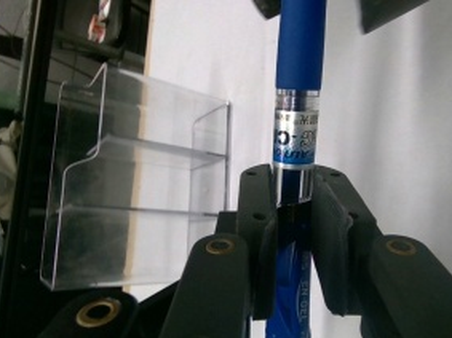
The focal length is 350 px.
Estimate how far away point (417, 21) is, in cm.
14.3
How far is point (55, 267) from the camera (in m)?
0.172
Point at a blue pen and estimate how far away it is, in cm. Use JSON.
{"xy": [296, 188], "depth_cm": 9.1}
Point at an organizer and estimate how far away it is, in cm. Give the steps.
Location: (138, 192)
Edges: (128, 284), (150, 78)
Size in pixels = √((150 − 128)² + (284 − 78)²) = 207 px
Actual size ≈ 12.4 cm
Distance from the camera = focal length × actual size ÷ size in pixels = 350 × 12.4 ÷ 207 = 21.0 cm
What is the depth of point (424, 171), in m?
0.134
